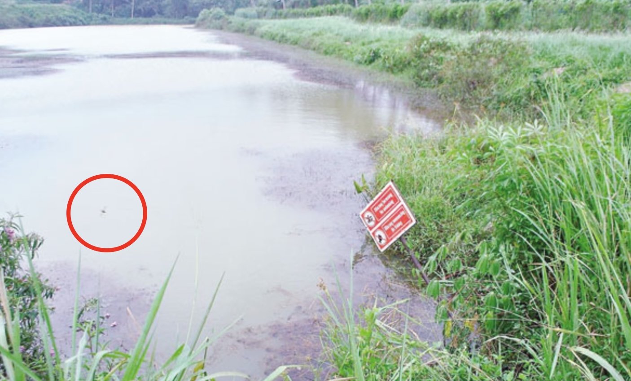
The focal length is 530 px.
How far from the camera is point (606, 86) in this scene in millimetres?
5586

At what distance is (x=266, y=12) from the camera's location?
35.7 meters

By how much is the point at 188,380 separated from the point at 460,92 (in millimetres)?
6518

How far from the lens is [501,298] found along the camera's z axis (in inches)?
82.0

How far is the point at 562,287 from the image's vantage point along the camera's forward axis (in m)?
1.81

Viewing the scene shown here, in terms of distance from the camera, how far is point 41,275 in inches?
121

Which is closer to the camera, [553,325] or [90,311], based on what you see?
[553,325]

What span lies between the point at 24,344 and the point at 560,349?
1.93 metres

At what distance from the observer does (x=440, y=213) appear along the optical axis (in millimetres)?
3520

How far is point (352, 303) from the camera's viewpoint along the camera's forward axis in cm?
287

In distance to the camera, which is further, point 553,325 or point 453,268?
point 453,268

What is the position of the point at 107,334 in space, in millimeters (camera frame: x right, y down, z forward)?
(-1013, 701, 2584)

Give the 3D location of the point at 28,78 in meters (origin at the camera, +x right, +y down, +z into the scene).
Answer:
(-5.58, -2.19, 10.32)

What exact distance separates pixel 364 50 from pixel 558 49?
5418 mm

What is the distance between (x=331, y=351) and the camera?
213 cm

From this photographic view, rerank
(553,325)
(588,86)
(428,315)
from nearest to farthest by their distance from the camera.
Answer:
(553,325)
(428,315)
(588,86)

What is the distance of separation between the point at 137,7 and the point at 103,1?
2.91 metres

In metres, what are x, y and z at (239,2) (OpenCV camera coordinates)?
(-6.54, -16.33, 45.91)

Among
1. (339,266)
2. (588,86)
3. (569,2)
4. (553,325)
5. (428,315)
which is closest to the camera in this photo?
(553,325)

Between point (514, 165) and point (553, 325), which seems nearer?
point (553, 325)

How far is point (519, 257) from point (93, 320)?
1.85 meters

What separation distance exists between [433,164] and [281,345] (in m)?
2.14

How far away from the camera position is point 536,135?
2.49m
